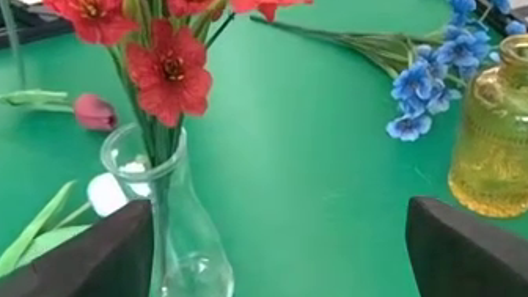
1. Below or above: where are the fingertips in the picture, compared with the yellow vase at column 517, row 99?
Below.
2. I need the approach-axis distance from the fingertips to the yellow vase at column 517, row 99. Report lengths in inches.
8 inches.
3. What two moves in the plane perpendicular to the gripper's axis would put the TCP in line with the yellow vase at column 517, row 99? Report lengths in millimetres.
177 millimetres right, 34 millimetres down.
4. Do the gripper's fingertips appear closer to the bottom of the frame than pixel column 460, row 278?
No.
